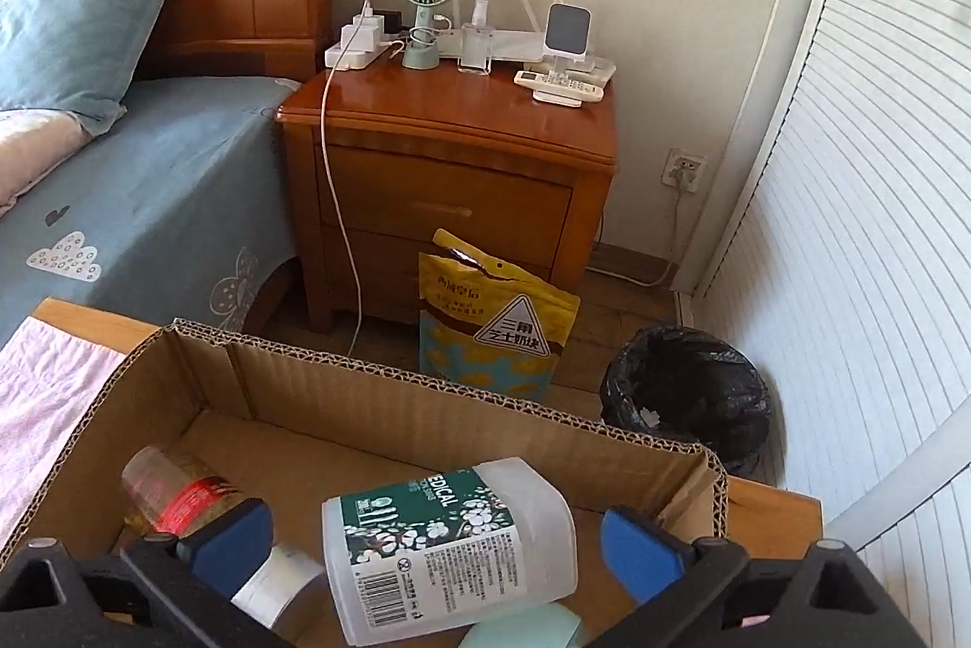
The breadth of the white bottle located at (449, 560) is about 8.3 centimetres.
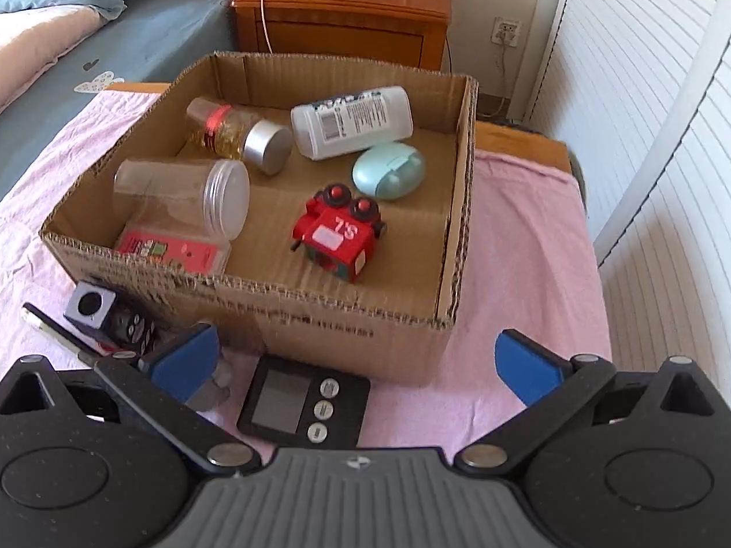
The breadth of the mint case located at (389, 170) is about 5.5 centimetres.
